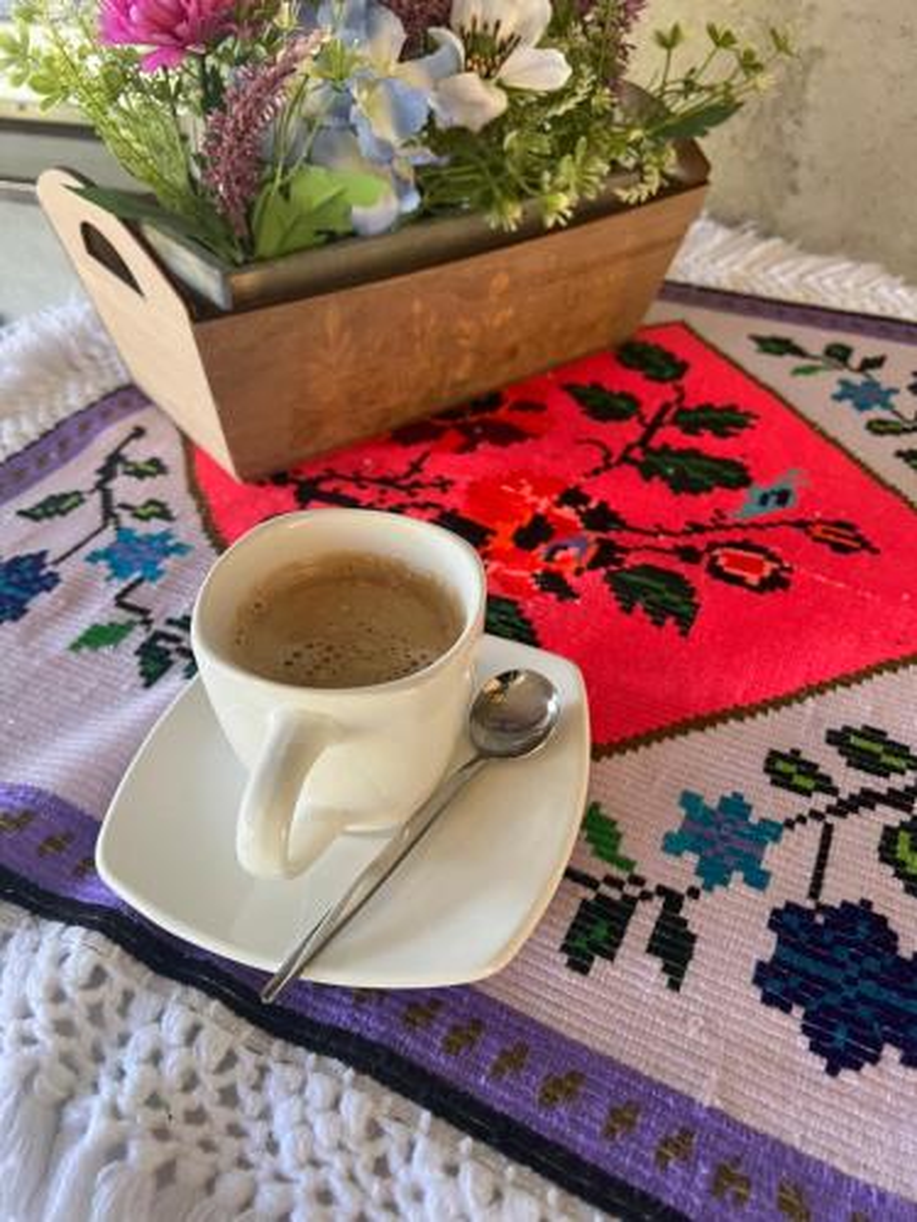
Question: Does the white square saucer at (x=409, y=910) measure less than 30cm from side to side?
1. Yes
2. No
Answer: 1

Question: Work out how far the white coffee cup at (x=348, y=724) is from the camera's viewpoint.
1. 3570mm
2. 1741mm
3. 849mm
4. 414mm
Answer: 4

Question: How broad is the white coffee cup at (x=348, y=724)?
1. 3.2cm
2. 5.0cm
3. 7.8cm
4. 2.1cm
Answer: 3

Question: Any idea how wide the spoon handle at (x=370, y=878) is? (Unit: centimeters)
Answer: 0.7cm

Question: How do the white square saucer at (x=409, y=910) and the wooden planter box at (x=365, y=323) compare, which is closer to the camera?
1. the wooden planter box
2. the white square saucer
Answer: 2

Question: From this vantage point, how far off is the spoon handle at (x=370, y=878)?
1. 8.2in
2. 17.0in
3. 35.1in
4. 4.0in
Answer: 2

